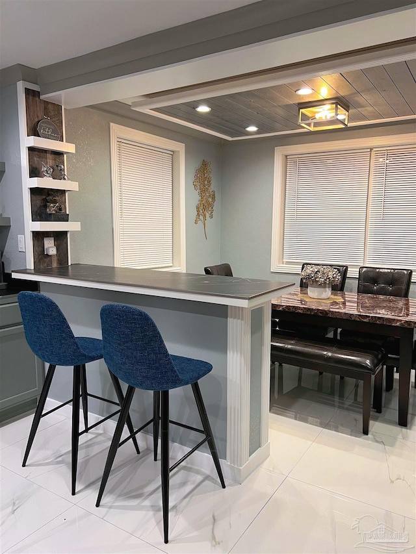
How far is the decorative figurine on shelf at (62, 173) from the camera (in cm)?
322.3
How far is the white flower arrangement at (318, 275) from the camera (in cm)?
358.0
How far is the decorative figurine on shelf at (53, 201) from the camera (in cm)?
315.0
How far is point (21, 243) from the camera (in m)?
3.123
